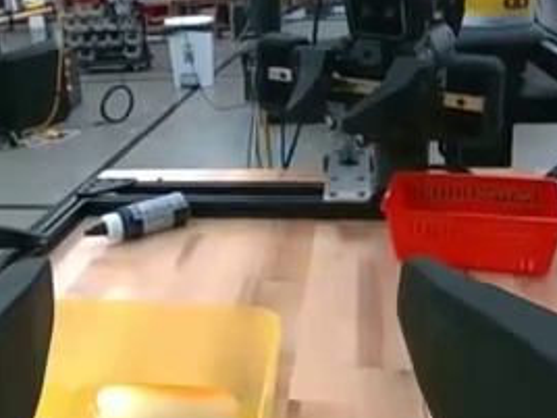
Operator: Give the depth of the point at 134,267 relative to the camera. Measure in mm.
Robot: 647 mm.
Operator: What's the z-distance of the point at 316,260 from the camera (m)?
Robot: 0.660 m.
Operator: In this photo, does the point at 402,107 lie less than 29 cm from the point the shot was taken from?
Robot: No.
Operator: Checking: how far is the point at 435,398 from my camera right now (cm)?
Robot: 10.2 cm.
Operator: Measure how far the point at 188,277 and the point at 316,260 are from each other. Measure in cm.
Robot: 12.4 cm.
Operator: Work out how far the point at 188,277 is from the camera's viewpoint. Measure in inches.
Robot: 24.8 in.
